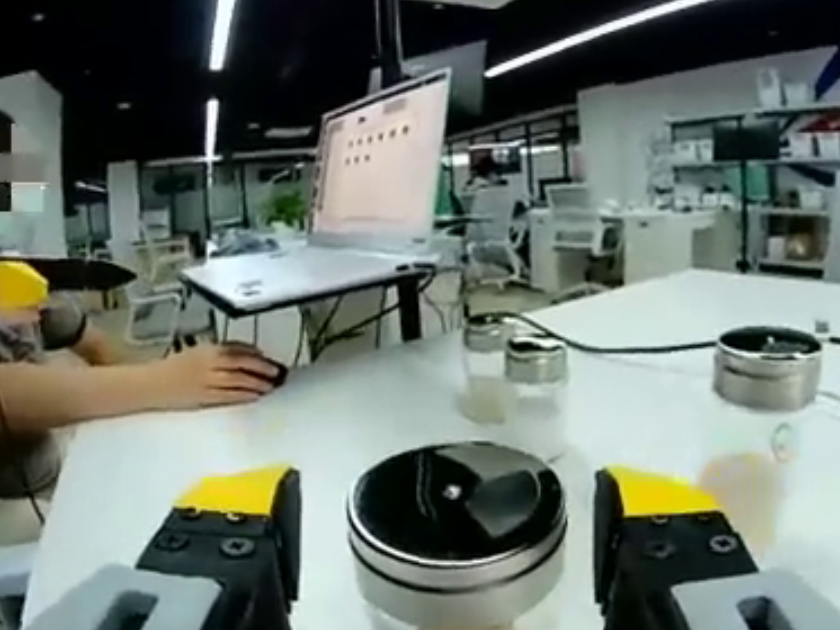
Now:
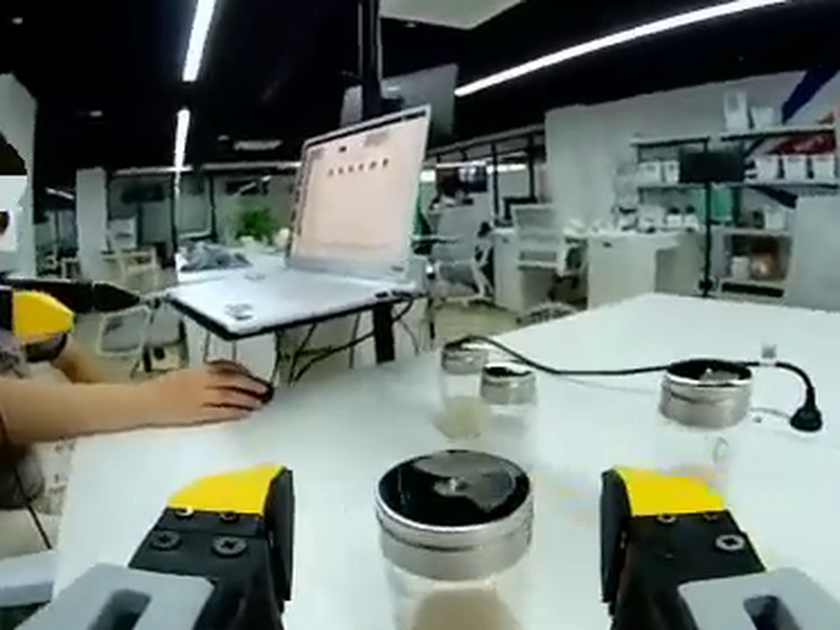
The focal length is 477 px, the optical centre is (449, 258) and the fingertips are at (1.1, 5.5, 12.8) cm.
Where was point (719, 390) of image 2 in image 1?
[784, 364]
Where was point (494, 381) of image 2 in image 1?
[520, 356]
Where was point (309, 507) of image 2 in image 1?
[317, 496]
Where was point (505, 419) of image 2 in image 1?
[533, 401]
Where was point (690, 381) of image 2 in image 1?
[749, 353]
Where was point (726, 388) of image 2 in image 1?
[790, 361]
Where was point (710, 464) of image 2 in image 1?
[767, 453]
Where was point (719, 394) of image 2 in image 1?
[784, 369]
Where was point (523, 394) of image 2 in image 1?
[553, 371]
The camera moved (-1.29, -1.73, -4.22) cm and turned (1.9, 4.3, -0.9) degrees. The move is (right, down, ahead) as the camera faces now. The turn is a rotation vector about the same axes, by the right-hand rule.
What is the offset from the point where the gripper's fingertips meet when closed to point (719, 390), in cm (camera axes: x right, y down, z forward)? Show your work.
Match in image 1: (784, 364)
Lens distortion: too large to triangulate
Depth by eye ≈ 21.3 cm
Right of the camera ≈ 14.1 cm
Down from the camera ≈ 6.9 cm
From the fingertips = (right, down, depth) - fingertips = (14.1, 6.9, 21.3) - (1.1, 5.5, 12.8) = (13.0, 1.4, 8.5) cm
Would the fingertips close on that exact spot? no
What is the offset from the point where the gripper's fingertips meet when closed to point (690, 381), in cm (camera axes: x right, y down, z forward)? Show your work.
Match in image 1: (749, 353)
Lens distortion: too large to triangulate
Depth by eye ≈ 22.6 cm
Right of the camera ≈ 12.9 cm
Down from the camera ≈ 6.6 cm
From the fingertips = (right, down, depth) - fingertips = (12.9, 6.6, 22.6) - (1.1, 5.5, 12.8) = (11.8, 1.1, 9.8) cm
Would the fingertips close on that exact spot? no
